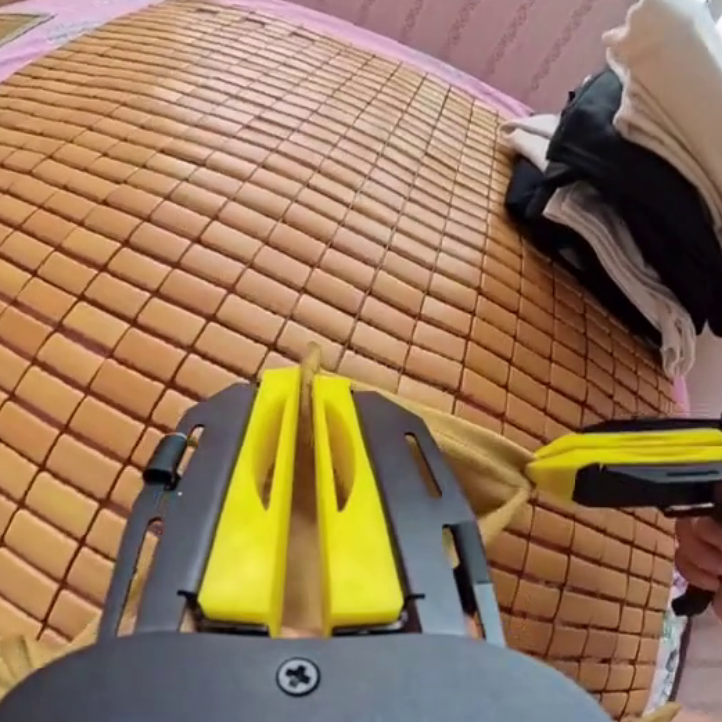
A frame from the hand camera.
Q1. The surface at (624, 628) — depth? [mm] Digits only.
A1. 199

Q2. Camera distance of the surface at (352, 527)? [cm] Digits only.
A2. 7.5

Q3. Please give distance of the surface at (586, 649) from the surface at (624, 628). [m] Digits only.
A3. 0.044

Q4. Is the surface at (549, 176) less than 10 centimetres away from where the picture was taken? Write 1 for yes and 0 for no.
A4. 0

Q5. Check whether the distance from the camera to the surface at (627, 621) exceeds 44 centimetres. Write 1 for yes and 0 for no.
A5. 0

